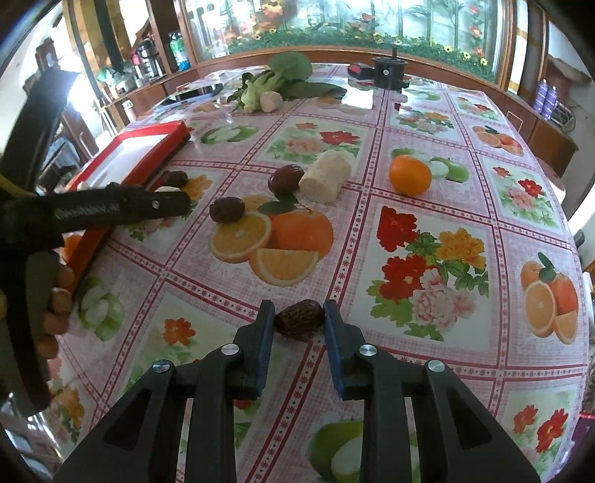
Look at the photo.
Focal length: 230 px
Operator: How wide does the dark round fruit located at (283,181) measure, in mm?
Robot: 30 millimeters.
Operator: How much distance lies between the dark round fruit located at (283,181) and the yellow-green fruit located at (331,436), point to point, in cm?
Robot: 17.1 centimeters.
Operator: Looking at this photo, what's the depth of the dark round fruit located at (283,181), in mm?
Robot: 169 millimeters.
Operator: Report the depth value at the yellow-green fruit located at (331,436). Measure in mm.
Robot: 87 millimeters.
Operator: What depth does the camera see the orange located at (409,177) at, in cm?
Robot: 15.0 centimeters.
